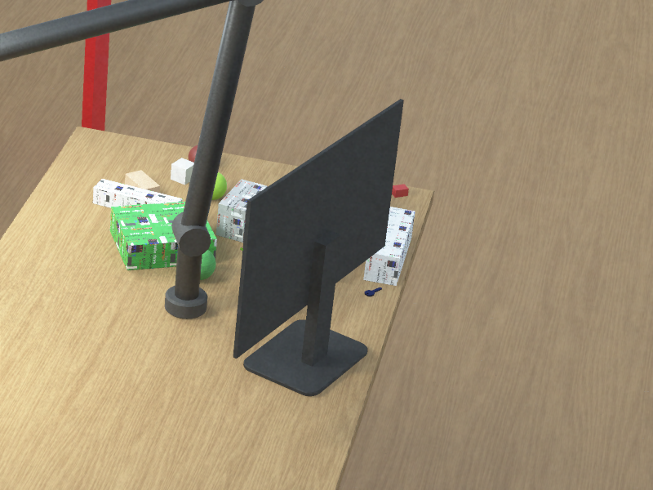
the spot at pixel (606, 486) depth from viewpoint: 521 centimeters.
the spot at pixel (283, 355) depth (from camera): 412 centimeters.
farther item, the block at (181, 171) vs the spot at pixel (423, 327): The spot at pixel (423, 327).
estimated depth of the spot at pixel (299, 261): 395 centimeters.
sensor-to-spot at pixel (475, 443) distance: 531 centimeters.
